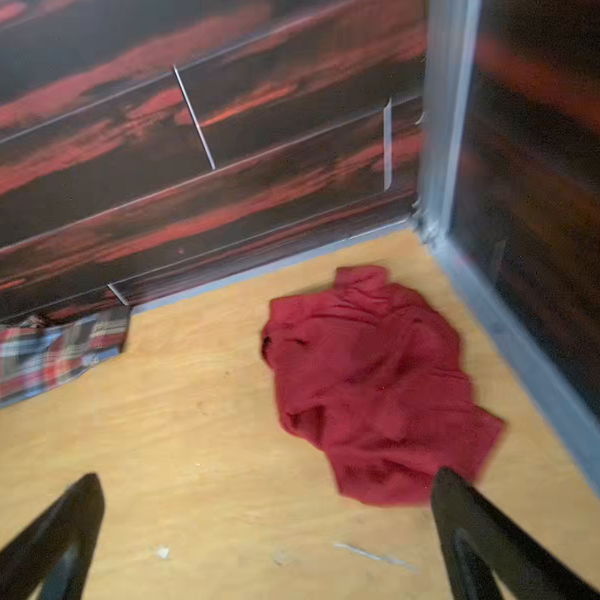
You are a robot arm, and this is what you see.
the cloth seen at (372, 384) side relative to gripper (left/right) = right
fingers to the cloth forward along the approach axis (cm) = 17.3
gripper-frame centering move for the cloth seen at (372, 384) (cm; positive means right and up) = [10.6, -11.5]
